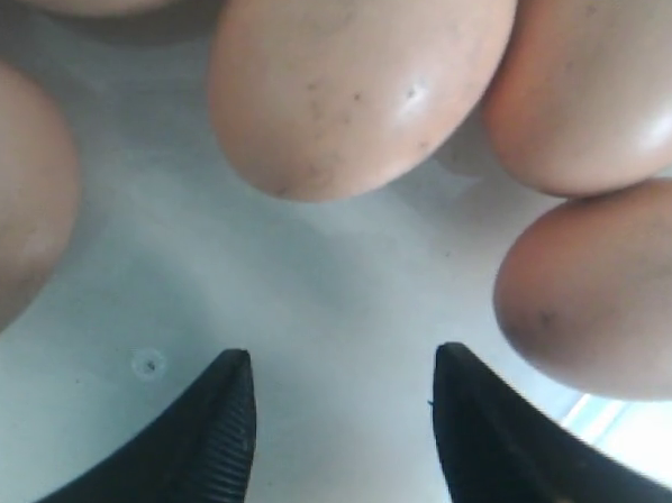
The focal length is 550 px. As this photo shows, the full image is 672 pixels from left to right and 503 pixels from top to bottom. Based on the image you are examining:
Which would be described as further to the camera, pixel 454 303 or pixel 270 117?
pixel 454 303

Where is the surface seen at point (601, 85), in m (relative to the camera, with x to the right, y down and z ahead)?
(0.041, -0.026, 0.086)

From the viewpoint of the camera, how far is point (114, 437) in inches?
5.12

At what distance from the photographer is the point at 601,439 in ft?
0.525

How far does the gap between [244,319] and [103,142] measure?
5.0 centimetres

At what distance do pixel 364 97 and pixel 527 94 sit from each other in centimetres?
3.2

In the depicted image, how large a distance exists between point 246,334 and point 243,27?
0.075 meters

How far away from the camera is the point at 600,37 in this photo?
0.084 m

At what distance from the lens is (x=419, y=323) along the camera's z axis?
0.461ft

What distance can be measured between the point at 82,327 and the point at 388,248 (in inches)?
2.81

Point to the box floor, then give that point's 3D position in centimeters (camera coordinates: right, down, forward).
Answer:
(314, 287), at (-0.5, 0.9, 13.2)

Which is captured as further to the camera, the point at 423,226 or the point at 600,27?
the point at 423,226

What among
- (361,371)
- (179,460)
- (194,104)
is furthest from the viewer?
(361,371)

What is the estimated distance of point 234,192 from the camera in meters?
0.123

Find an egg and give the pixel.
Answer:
(360, 87)

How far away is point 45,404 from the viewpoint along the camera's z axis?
0.410ft

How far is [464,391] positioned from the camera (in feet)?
0.322

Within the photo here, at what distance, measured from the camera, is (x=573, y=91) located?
0.288 feet

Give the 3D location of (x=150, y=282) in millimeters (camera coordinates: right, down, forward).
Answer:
(-41, 7, 124)
